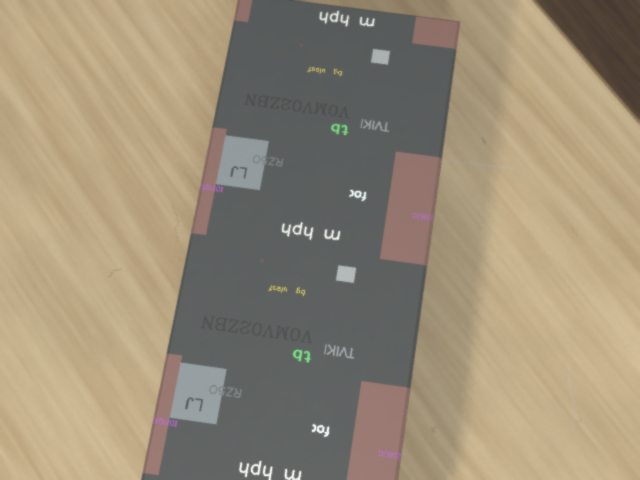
Camera-to-spot at [153, 458] range? Use a full sentence. -> From where the picture was taken, the spot at [153, 458] is about 16.2 inches away.
Depth-wise, the spot at [346, 93] or the spot at [84, 153]: which comes first? Use a full sentence. -> Checking the spot at [346, 93] against the spot at [84, 153], the one with less depth is the spot at [346, 93].
Between the spot at [191, 420] and the spot at [90, 462], which is further from where the shot was taken? Use a full sentence. -> Checking the spot at [90, 462] against the spot at [191, 420], the farther from the camera turns out to be the spot at [90, 462].
I need to know which of the spot at [524, 142] and the spot at [327, 159] is farther from the camera. Use a full sentence. -> Between the spot at [524, 142] and the spot at [327, 159], the object deeper in the scene is the spot at [524, 142].
What's the distance between the spot at [90, 462] and the spot at [327, 159]? Use a full sentence. -> distance from the spot at [90, 462] to the spot at [327, 159] is roughly 5.2 inches
